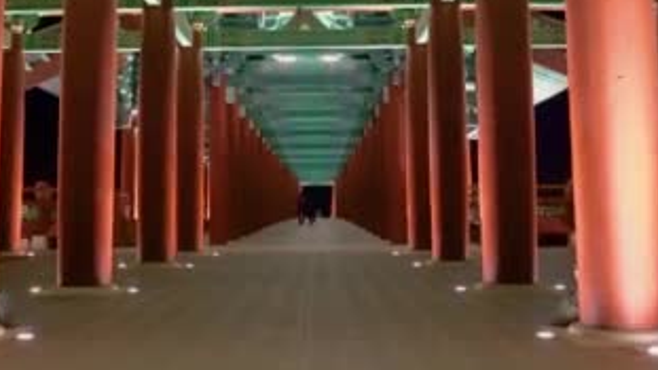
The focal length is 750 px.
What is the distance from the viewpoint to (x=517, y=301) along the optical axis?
913cm

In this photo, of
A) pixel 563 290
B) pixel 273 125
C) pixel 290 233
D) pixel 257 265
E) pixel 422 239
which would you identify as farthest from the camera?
pixel 273 125

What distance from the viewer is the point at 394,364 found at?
5413mm

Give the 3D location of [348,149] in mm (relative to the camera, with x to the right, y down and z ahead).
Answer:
(1341, -2639, 54519)

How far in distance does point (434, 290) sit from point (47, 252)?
44.4ft

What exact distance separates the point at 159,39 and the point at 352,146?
3535 centimetres

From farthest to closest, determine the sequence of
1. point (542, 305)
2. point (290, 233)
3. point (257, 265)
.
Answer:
point (290, 233), point (257, 265), point (542, 305)

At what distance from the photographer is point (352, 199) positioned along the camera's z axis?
46572mm

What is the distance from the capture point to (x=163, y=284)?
1144cm

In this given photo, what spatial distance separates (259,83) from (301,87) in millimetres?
2126

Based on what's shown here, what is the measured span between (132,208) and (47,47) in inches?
305

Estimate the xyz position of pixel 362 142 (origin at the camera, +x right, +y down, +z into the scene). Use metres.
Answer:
(1.74, -2.24, 39.40)

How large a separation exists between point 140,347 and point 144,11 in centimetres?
1146

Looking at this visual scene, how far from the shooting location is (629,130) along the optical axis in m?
6.22

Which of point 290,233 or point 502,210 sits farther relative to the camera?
point 290,233

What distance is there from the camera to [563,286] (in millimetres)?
10750

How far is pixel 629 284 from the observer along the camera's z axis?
6.23 metres

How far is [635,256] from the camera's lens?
6199 millimetres

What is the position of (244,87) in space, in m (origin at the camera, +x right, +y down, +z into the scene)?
(-3.65, -4.19, 31.97)

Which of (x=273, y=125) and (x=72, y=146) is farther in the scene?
(x=273, y=125)

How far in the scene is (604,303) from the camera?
20.7ft

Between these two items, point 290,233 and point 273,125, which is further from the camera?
point 273,125

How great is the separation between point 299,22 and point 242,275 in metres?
10.6
